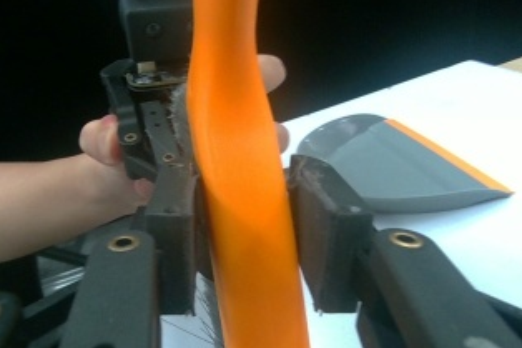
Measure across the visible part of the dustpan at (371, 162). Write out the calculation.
Real size ≈ 17.1 cm
Opposite edges: (311, 132), (461, 207)
Apparent size = √((461 − 311)² + (207 − 132)²) = 168 px
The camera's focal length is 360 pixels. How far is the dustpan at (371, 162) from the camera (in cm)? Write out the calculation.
Depth = focal length × real size ÷ apparent size = 360 × 17.1 ÷ 168 = 36.6 cm
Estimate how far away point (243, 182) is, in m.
0.087
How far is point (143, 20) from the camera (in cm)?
16.1
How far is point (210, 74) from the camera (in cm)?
8.3
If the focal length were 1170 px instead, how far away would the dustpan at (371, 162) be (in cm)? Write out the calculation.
Depth = focal length × real size ÷ apparent size = 1170 × 17.1 ÷ 168 = 119.1 cm
